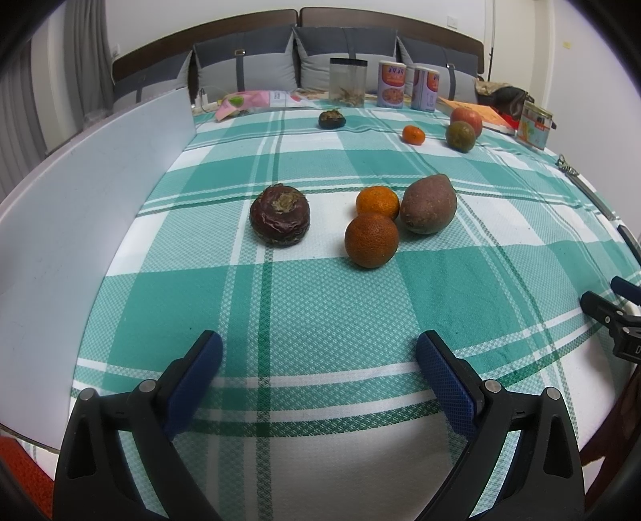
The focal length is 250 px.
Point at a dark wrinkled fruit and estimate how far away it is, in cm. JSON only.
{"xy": [279, 219], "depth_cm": 15.0}
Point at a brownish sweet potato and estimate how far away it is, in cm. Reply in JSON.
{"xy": [428, 203], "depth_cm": 14.0}
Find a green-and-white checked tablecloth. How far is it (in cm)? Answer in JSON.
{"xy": [321, 305], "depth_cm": 12.8}
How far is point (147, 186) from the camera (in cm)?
21.6
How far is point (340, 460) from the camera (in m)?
0.08
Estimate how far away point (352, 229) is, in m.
0.13
